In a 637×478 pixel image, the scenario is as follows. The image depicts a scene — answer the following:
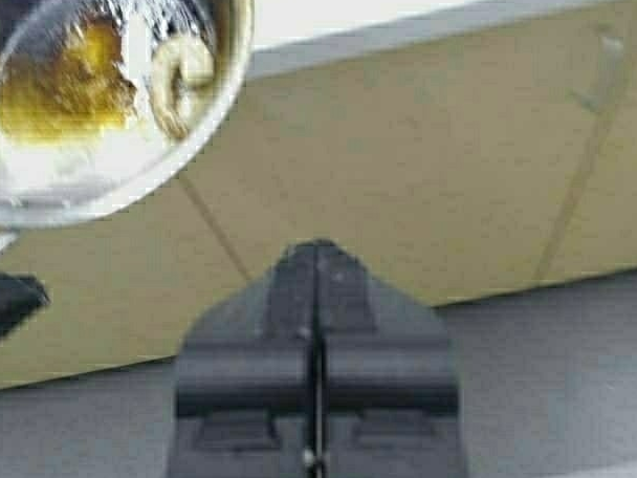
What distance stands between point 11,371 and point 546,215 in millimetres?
957

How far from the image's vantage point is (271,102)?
597 mm

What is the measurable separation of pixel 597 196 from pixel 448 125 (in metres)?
0.287

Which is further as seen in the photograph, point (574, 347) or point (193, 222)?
point (574, 347)

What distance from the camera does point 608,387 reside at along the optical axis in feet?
3.566

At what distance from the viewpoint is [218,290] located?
3.298 feet

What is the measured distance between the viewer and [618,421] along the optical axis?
106.2cm

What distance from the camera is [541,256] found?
988 millimetres

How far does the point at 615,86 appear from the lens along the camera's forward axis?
1.992 feet

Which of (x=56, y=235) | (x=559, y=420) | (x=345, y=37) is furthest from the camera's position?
(x=559, y=420)

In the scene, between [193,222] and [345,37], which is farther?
[193,222]

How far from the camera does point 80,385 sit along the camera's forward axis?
1325 mm

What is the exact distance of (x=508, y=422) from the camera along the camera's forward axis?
110.2 centimetres

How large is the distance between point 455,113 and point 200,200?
0.297 metres

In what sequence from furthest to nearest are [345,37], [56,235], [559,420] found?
[559,420] > [56,235] > [345,37]

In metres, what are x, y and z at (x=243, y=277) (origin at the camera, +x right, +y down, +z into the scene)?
(-0.107, 0.055, 0.974)

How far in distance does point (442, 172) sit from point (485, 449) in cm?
56.4

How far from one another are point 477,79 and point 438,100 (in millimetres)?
41

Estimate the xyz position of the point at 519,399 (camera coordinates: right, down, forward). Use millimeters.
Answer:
(333, 268, 1113)

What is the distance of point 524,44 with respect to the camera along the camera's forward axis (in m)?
0.554

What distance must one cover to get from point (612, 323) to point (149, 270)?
763mm

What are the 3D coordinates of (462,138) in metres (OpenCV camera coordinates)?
(0.146, -0.102, 0.677)

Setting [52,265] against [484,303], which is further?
[484,303]
